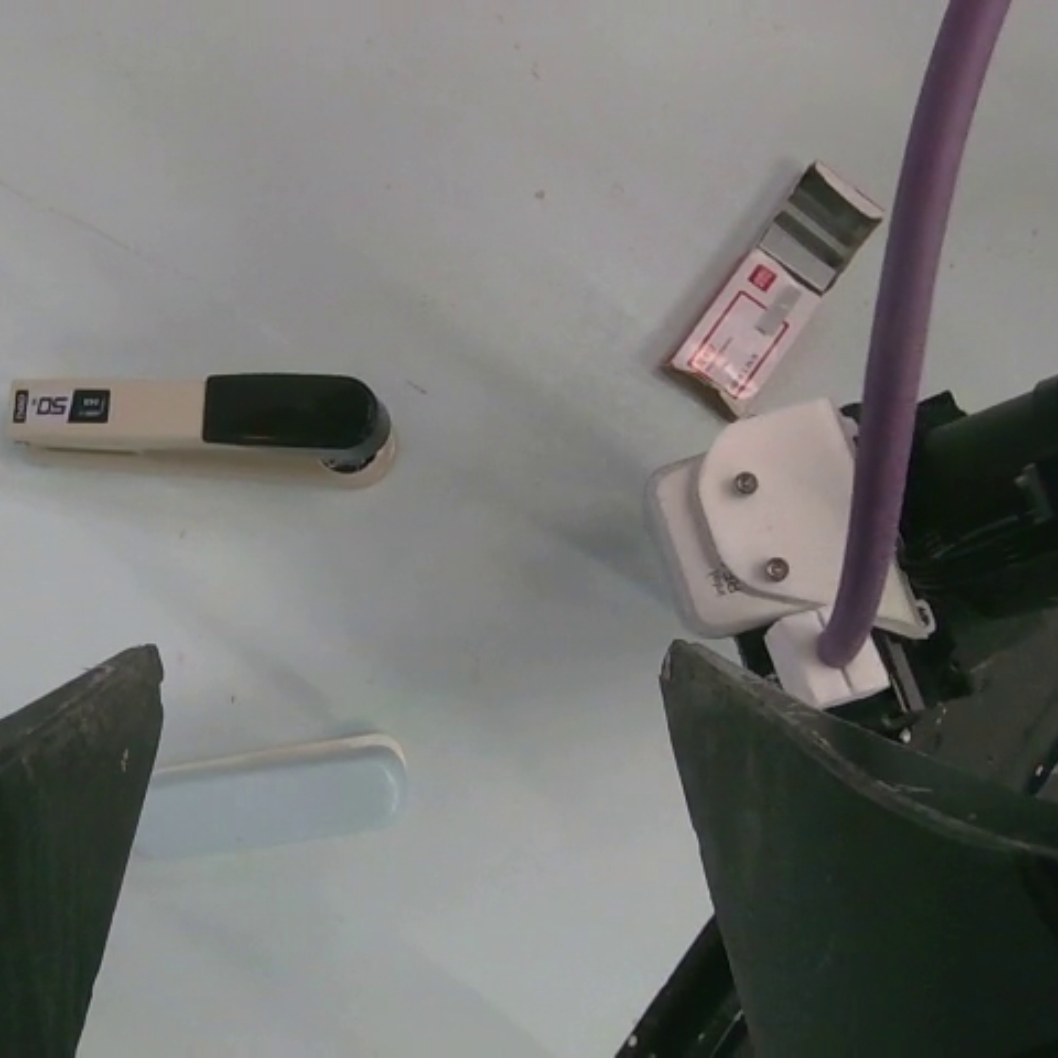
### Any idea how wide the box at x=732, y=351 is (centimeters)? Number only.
3.8

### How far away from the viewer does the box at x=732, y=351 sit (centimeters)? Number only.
36.7

